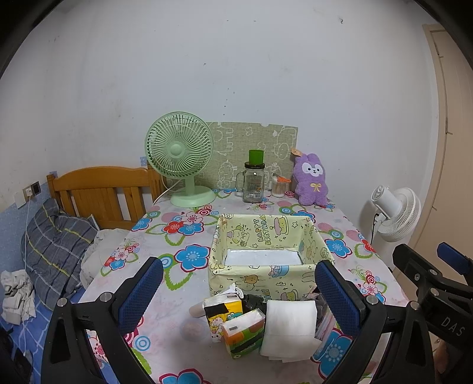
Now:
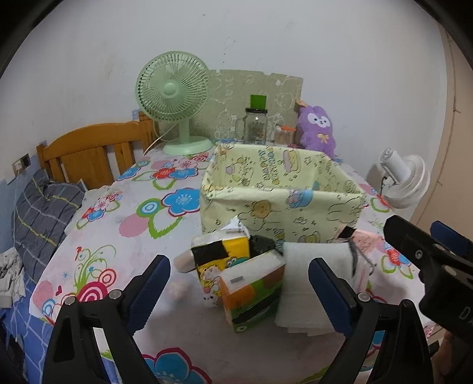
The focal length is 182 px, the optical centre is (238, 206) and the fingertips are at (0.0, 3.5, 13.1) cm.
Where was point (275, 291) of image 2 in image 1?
[258, 334]
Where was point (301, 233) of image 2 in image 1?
[283, 291]
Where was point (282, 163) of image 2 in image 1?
[273, 228]
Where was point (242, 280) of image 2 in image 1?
[236, 328]
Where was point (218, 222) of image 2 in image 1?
[221, 286]
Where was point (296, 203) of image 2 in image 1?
[276, 274]
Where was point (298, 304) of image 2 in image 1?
[275, 341]
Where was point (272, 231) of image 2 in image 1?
[260, 291]
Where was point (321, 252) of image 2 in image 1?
[292, 309]
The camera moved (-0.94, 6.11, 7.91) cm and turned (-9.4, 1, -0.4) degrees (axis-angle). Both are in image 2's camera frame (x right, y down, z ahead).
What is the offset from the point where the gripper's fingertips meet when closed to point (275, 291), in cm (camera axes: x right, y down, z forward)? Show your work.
In image 1: (258, 334)
Lens distortion: too large to triangulate
Depth by eye ≈ 14.4 cm
Right of the camera ≈ 3.2 cm
Down from the camera ≈ 7.4 cm
Offset = (right, down, depth) - fingertips = (3.2, 7.4, 14.4) - (0.0, 3.5, 13.1) = (3.2, 3.9, 1.3) cm
Would the fingertips close on that exact spot? no
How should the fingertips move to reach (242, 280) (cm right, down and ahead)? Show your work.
In image 1: (236, 328)
Lens distortion: large, but it mostly cancels out here
With the camera's turn undone = (236, 328) rotated by (9.4, -1, 0.4) degrees = (232, 289)
Shift in x = 232 - 242 = -10 px
Pixels from centre = 232 - 238 = -6 px
Depth = (focal length · move right - pixels from centre · move ahead) / shift = (182 · (-0.94) - (-6) · 7.91) / (-10) = (-171.08 - (-47.46)) / (-10) = -123.62 / (-10) = 12.4 cm
Right of the camera ≈ 0.3 cm
Down from the camera ≈ 5.3 cm
Offset = (right, down, depth) - fingertips = (0.3, 5.3, 12.4) - (0.0, 3.5, 13.1) = (0.3, 1.8, -0.7) cm
Would the fingertips close on that exact spot? maybe
